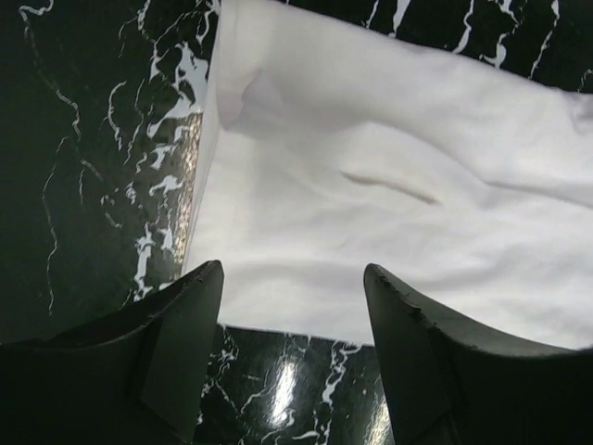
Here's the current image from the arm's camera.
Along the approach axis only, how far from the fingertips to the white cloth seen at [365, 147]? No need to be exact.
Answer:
10 cm in the pointing direction.
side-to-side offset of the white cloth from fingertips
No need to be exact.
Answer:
4 cm right, approximately.
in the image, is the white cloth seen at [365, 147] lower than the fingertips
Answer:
No.
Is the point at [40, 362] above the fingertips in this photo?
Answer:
No.
